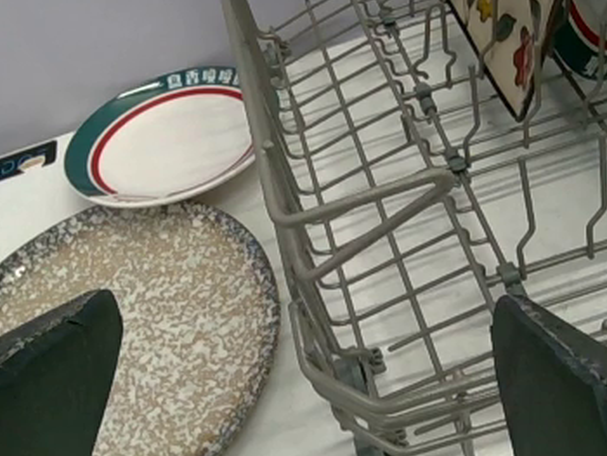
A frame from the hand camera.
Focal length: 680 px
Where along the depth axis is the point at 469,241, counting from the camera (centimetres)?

Roughly 48.5 centimetres from the viewpoint.

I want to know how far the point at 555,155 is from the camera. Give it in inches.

20.2 inches.

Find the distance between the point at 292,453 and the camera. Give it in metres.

It's about 0.427 metres away.

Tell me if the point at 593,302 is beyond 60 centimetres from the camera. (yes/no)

no

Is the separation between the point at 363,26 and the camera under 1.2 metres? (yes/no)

yes

